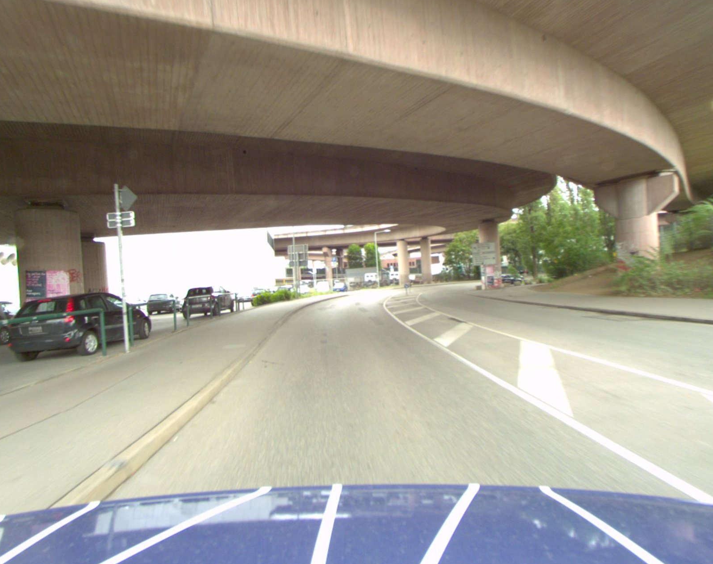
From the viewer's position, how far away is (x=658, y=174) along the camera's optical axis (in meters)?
23.1

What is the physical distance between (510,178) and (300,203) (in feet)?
64.3

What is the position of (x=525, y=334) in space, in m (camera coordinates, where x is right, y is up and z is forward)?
(4.51, -1.43, 11.14)

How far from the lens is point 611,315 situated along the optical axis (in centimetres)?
1490

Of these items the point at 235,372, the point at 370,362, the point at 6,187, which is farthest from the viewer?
the point at 6,187

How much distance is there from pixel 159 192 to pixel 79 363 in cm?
883

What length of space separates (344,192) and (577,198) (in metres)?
64.3

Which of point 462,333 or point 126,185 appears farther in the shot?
point 126,185

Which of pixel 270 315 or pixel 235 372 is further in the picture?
pixel 270 315

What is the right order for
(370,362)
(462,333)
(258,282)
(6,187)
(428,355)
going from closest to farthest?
(370,362) → (428,355) → (462,333) → (6,187) → (258,282)

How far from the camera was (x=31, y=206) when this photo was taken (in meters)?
14.0

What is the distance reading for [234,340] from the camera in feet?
35.4

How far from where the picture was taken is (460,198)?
91.5 feet

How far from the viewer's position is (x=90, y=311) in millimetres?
9143

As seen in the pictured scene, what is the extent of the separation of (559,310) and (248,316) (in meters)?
13.9

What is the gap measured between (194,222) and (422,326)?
14006 mm

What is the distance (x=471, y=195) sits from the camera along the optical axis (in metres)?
29.2

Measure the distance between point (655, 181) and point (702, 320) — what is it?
1415 centimetres

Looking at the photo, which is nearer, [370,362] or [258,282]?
[370,362]

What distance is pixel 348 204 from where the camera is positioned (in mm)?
22673

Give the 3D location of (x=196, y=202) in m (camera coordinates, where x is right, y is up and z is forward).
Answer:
(-7.01, 3.43, 17.23)

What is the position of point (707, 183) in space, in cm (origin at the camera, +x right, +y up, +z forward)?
(3920, 1100, 4750)

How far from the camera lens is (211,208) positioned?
1853 centimetres
